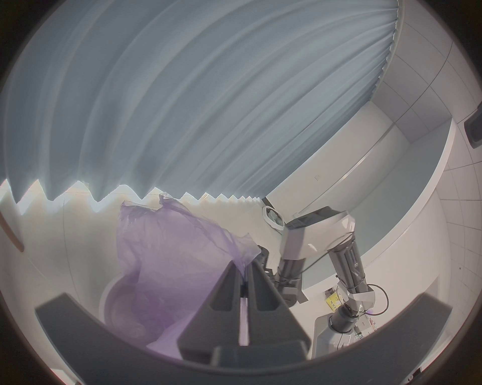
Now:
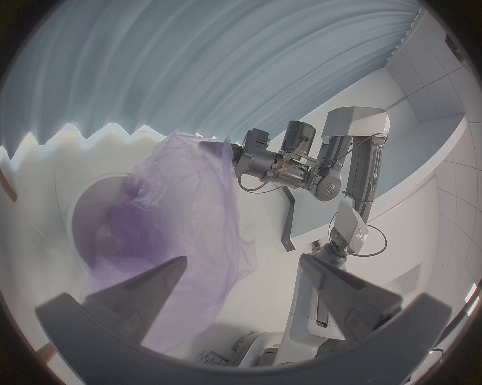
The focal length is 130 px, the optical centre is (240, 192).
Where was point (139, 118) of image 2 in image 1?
[151, 183]
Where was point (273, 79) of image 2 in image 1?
[275, 139]
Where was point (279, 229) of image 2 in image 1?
hidden
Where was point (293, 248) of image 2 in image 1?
[305, 299]
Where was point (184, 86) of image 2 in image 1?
[195, 153]
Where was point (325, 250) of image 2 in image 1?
[339, 313]
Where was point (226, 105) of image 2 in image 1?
[233, 167]
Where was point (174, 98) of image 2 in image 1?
[185, 165]
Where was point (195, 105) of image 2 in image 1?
[205, 170]
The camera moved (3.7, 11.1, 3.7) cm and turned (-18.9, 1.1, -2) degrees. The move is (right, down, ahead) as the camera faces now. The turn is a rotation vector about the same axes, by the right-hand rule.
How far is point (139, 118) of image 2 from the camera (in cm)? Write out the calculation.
Same point in image 1: (151, 183)
Lens distortion: too large to triangulate
Depth ≈ 43.4 cm
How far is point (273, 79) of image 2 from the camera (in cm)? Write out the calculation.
Same point in image 1: (275, 139)
Lens distortion: too large to triangulate
Depth ≈ 67.3 cm
